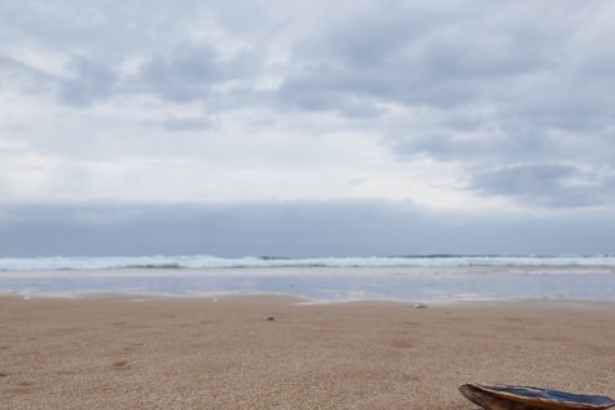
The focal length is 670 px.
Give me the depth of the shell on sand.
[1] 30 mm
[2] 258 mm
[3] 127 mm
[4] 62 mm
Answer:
2
